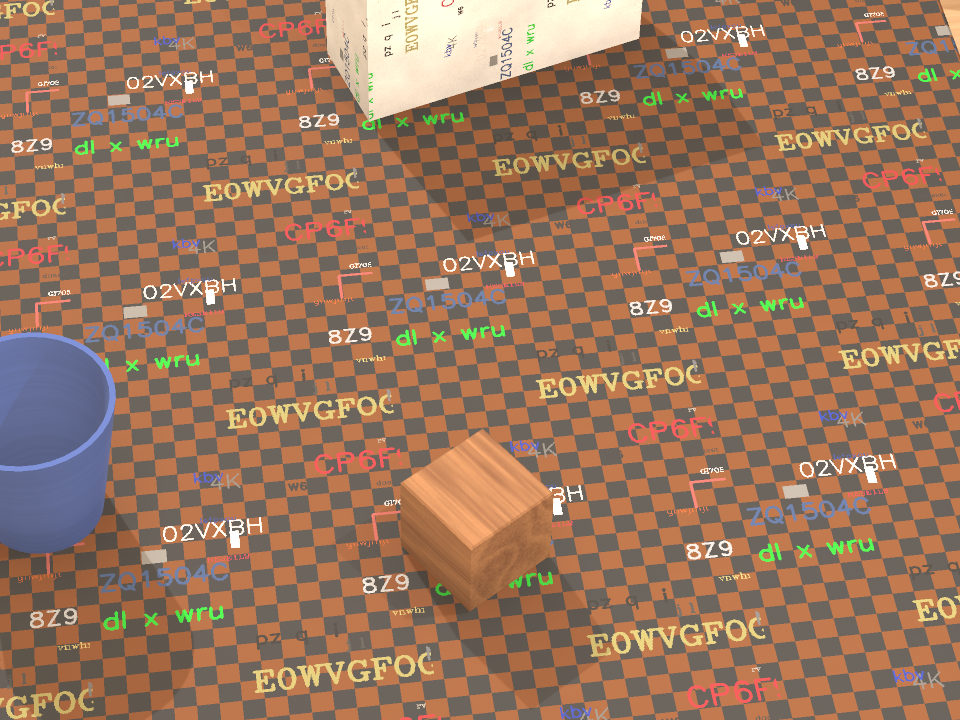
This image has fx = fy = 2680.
For the cube seen at x=476, y=519 versus the spot at pixel x=373, y=105, closer to the camera is the cube seen at x=476, y=519.
The direct distance between the spot at pixel x=446, y=491 and the cube seen at x=476, y=519 works out to 2 cm.
From the viewpoint of this photo, the spot at pixel x=611, y=304 is 145 cm away.
The spot at pixel x=250, y=257 appears at a camera distance of 147 cm.
The direct distance between the spot at pixel x=250, y=257 and the spot at pixel x=829, y=690 works out to 40 cm.
The estimated depth of the spot at pixel x=923, y=451 from the camera is 139 cm.
The z-distance from the camera to the spot at pixel x=446, y=491 is 130 cm.
From the look of it, the spot at pixel x=829, y=690 is 129 cm from the camera.
